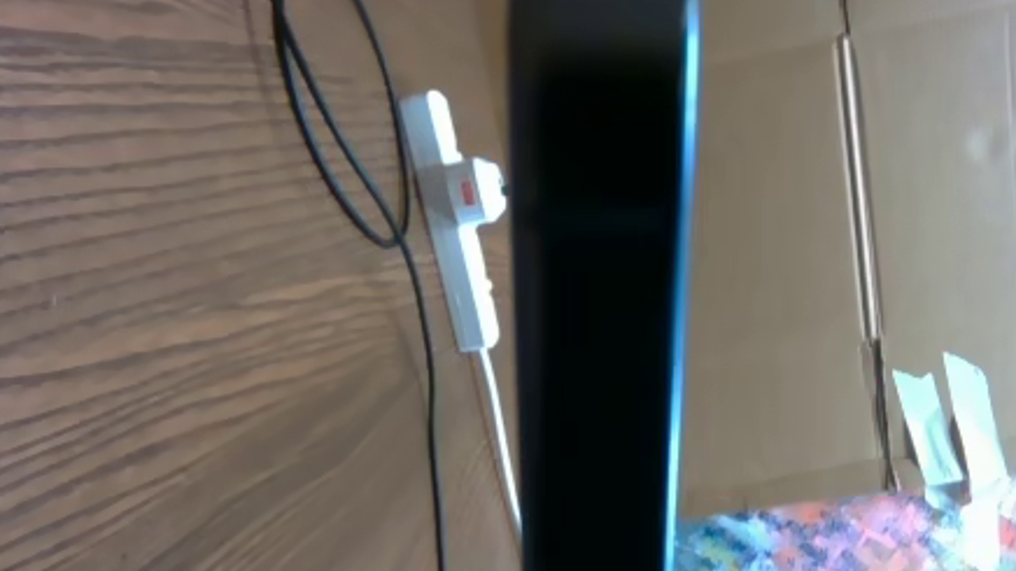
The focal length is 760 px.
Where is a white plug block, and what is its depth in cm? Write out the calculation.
Position in the image: (464, 199)
Edge pixels: (436, 92), (498, 333)
Size in pixels = √((498 - 436)² + (333 - 92)²) = 249 px
Physical size ≈ 19.9 cm
Distance = focal length × physical size / size in pixels = 760 × 19.9 / 249 = 60.7 cm
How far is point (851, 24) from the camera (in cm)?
89.8
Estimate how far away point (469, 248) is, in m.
0.614
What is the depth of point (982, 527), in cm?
107.3
